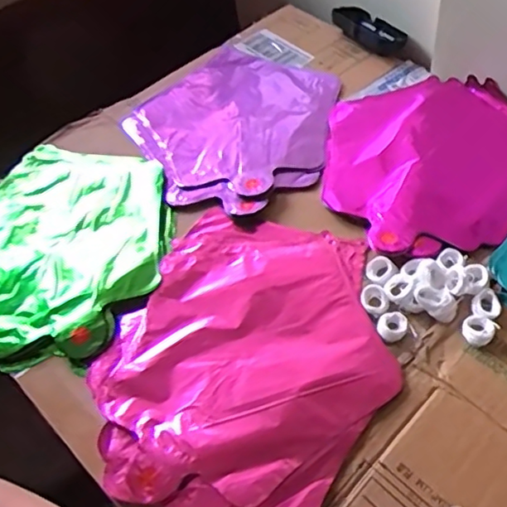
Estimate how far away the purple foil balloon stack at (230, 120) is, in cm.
67.3
